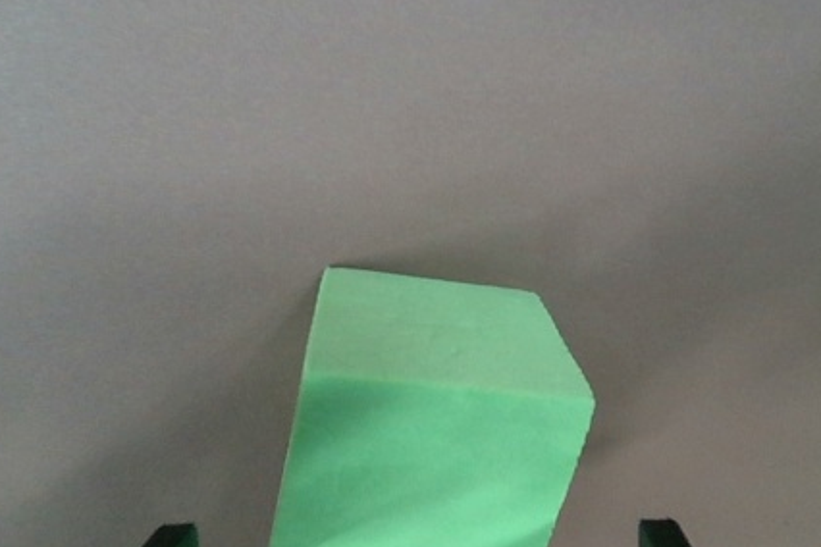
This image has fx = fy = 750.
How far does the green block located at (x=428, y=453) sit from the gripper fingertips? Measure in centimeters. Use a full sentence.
The green block located at (x=428, y=453) lies roughly 3.1 centimeters from the fingertips.
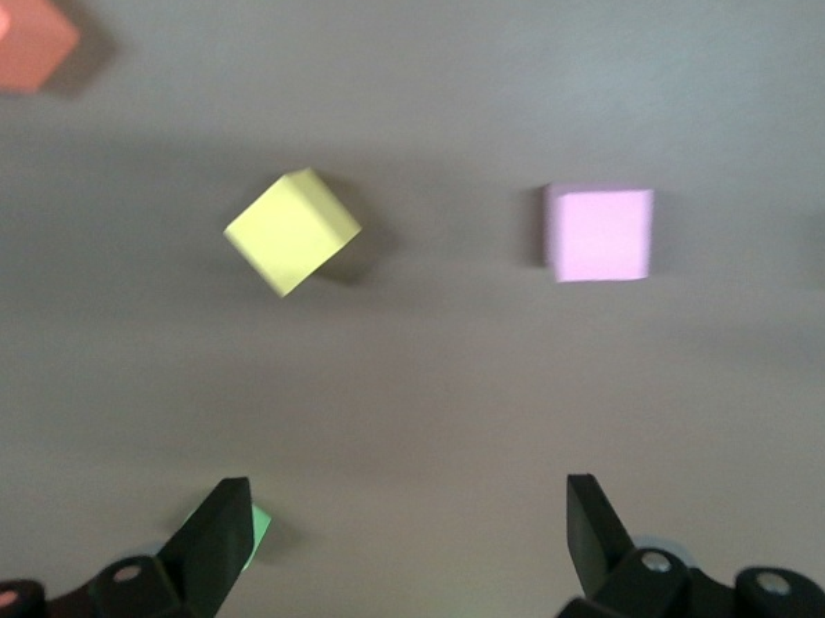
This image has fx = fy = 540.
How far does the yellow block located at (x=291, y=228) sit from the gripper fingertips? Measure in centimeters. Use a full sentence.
The yellow block located at (x=291, y=228) lies roughly 24.3 centimeters from the fingertips.
